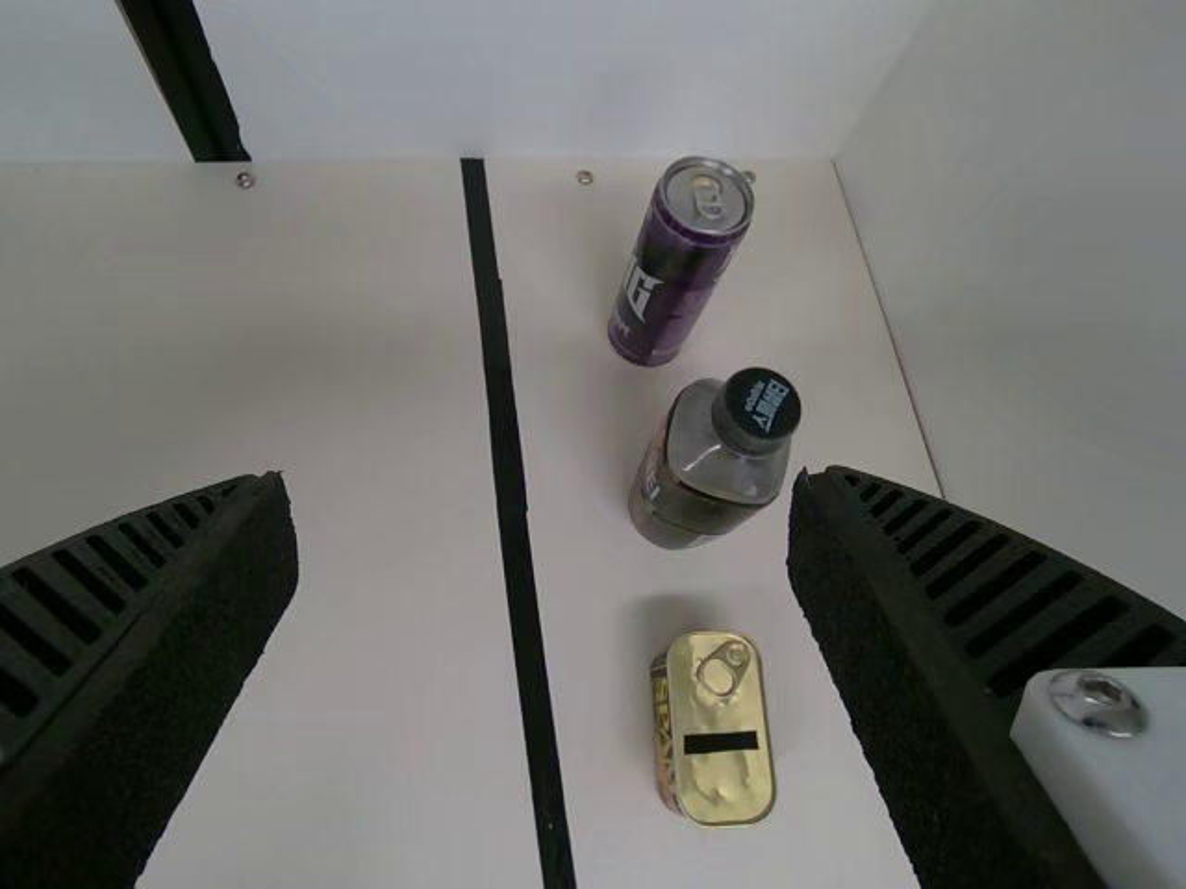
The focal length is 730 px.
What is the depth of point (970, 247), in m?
0.49
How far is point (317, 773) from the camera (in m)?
0.40
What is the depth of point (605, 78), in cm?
52.5
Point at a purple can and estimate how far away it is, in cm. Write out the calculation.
Location: (673, 280)
Edges: (637, 248), (721, 276)
Apparent span = sqrt((721 - 637)^2 + (276 - 248)^2) = 89 px
True span ≈ 5.2 cm
Depth = focal length * true span / apparent span = 730 * 5.2 / 89 = 42.7 cm
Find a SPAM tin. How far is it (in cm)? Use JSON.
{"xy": [714, 741], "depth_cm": 39.7}
